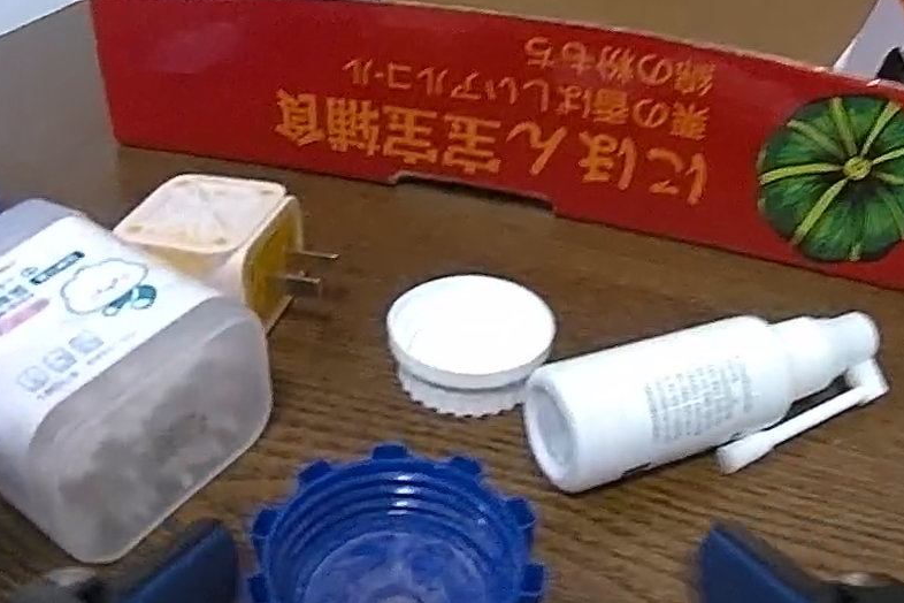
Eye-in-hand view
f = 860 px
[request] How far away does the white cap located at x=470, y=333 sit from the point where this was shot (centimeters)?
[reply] 21.0cm.
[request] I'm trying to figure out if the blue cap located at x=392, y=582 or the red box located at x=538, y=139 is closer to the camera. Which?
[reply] The blue cap.
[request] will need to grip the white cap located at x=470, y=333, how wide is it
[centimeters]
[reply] 3.9cm.
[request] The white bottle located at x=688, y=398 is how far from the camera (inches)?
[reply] 7.1in.
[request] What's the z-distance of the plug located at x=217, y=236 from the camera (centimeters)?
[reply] 21.3cm.
